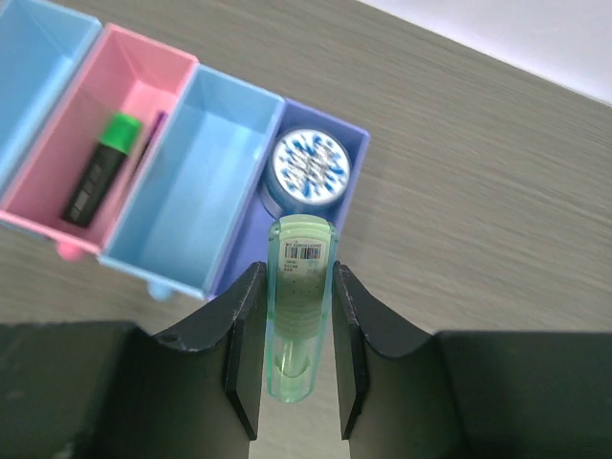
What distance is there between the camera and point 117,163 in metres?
0.321

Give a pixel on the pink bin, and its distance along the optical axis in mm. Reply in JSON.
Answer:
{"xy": [134, 97], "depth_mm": 349}

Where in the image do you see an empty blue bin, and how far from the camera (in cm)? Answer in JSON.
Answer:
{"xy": [190, 172], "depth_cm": 34.3}

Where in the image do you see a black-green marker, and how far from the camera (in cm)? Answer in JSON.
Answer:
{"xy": [97, 181], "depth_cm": 31.3}

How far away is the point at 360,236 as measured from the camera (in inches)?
14.12

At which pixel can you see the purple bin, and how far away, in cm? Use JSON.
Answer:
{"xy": [328, 120], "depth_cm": 30.2}

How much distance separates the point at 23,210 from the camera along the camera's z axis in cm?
26.5

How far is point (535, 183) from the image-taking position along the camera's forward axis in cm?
40.6

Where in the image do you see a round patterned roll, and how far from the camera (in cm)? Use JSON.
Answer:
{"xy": [309, 170], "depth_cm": 28.6}

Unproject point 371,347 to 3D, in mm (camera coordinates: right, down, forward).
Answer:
(12, 21, 68)

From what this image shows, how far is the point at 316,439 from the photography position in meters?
0.311

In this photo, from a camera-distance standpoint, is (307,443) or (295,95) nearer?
(307,443)

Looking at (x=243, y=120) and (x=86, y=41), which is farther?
(x=243, y=120)

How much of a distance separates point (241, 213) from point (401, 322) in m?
0.199

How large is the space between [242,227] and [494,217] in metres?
0.259

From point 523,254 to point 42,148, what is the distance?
436mm

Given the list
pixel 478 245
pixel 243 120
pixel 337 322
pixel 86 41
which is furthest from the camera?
pixel 478 245

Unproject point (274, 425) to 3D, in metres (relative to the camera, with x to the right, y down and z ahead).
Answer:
(-0.027, 0.162, 0.309)

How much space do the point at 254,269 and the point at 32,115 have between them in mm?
322

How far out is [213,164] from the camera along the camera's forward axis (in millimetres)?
348

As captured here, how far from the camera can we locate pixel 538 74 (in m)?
0.442

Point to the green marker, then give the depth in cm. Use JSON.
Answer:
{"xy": [302, 305], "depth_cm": 13.9}

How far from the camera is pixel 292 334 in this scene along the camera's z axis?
0.470 feet
